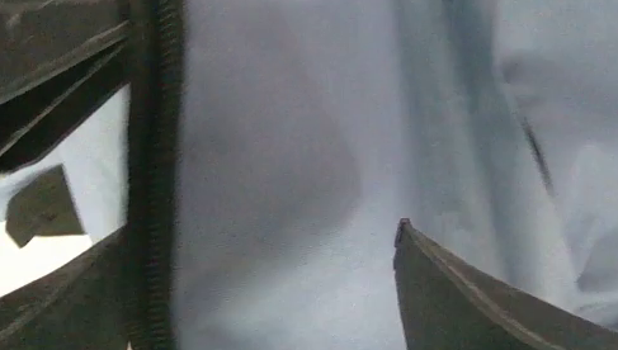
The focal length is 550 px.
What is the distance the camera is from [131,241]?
118 mm

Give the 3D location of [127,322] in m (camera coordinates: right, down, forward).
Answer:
(-0.043, 0.035, 0.126)

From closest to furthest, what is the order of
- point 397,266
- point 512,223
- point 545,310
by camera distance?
1. point 545,310
2. point 397,266
3. point 512,223

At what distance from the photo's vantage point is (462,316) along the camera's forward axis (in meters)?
0.10

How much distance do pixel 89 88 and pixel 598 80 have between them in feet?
0.87

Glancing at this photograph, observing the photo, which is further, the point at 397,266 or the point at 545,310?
the point at 397,266

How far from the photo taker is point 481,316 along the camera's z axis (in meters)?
0.09

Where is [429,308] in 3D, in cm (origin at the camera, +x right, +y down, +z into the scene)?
(2.6, 2.9, 12.1)

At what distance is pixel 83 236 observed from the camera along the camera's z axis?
1.101 ft

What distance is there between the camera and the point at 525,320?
0.292 feet

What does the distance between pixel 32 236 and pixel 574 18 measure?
33.5 centimetres

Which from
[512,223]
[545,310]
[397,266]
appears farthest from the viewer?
[512,223]

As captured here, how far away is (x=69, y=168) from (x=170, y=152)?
8.51 inches

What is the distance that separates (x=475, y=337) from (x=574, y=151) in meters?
0.22

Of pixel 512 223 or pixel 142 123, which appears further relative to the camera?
pixel 512 223

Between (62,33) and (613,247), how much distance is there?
0.28m

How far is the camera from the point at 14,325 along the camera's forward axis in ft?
0.26

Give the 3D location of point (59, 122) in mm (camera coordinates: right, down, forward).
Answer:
(-63, -13, 133)

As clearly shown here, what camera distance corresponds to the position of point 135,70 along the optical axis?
0.11 metres

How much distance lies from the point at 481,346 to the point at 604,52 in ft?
0.86

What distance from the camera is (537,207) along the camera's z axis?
262mm

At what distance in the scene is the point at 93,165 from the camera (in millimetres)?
289
